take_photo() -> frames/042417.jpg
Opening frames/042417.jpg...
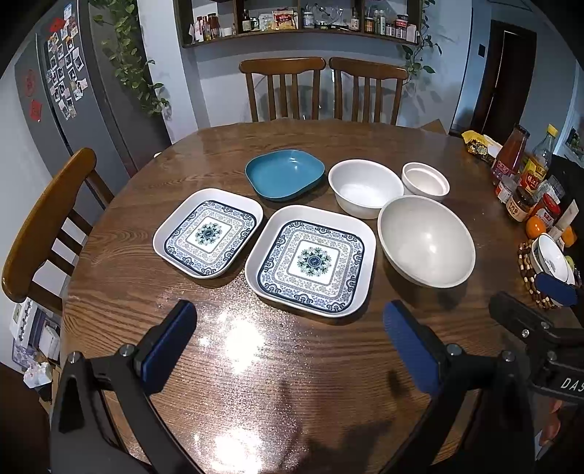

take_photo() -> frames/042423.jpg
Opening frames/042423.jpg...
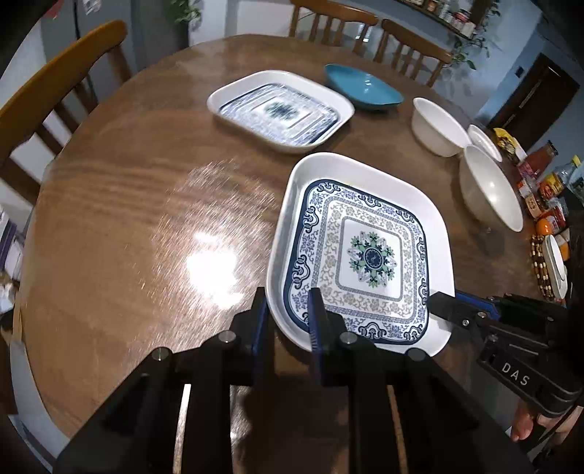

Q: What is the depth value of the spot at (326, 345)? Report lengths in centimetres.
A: 7.5
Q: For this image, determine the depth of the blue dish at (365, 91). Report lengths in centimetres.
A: 31.8
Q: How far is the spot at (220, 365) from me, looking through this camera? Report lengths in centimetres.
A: 6.1
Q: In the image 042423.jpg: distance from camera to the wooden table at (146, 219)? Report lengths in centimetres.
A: 15.8
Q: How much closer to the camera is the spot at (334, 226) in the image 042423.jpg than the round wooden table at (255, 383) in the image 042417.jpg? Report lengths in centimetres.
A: 3.5
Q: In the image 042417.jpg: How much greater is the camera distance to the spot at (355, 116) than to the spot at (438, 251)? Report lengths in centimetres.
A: 82.3
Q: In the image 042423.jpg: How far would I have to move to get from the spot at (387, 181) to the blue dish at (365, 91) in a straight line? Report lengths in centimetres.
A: 25.7
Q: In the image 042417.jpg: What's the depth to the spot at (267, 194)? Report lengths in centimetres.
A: 36.7
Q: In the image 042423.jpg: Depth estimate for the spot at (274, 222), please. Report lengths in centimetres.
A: 17.9
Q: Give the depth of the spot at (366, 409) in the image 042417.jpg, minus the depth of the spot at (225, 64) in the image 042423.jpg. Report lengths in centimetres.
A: -12.1
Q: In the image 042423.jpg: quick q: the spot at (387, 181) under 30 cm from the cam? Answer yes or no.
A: yes
